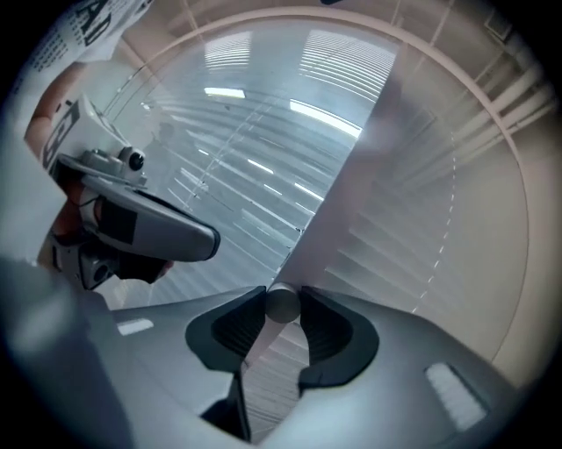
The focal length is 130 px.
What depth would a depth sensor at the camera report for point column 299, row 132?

roughly 17.0 centimetres

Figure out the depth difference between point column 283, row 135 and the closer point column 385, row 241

roughly 3.7 centimetres

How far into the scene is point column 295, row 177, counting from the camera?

roughly 16.3 centimetres

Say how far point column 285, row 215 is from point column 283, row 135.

roughly 11.9 centimetres

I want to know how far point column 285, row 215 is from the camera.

roughly 15.8 centimetres

